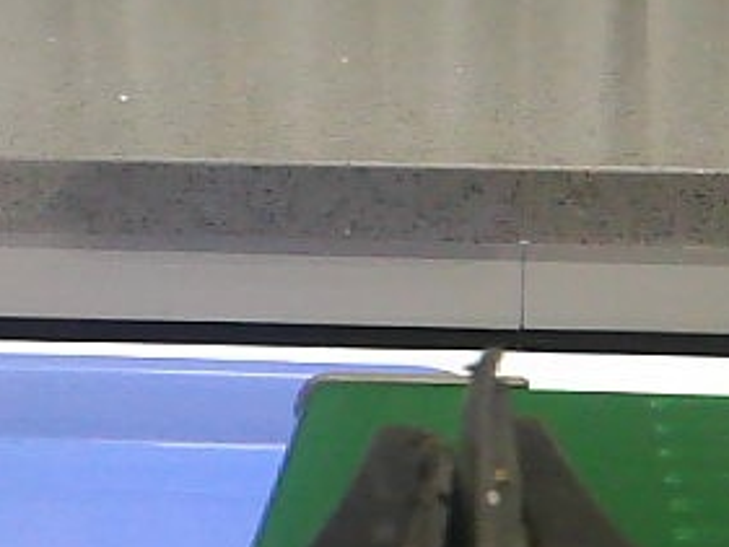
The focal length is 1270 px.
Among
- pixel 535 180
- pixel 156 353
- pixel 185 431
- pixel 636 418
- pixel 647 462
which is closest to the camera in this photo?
pixel 647 462

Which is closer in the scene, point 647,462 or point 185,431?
point 647,462

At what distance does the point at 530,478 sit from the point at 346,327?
0.532m

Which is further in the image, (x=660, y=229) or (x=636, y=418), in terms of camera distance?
(x=660, y=229)

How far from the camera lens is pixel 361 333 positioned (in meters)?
0.633

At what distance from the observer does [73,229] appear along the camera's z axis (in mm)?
625

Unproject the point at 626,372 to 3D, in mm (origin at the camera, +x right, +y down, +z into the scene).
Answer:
(124, 47, 597)

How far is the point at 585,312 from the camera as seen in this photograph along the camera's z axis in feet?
2.013

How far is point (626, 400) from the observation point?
0.434m

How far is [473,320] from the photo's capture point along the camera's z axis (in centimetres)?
62.3

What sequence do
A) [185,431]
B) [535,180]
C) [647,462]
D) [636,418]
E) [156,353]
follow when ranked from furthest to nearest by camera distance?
[156,353]
[535,180]
[185,431]
[636,418]
[647,462]

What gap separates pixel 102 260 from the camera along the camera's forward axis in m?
0.631

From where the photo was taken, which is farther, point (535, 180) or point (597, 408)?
point (535, 180)

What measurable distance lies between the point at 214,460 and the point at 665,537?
222mm

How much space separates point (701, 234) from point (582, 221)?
5.6cm

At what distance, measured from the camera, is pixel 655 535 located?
0.361 meters

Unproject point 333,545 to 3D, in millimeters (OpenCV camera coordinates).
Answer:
(-2, 20, 95)

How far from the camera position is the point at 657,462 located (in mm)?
397

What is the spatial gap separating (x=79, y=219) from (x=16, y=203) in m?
0.030

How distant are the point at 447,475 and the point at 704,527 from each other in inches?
10.75

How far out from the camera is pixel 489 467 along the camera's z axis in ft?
0.340

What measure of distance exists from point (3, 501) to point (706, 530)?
278mm

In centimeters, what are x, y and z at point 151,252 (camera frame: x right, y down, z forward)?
(-10.3, -1.0, 62.6)
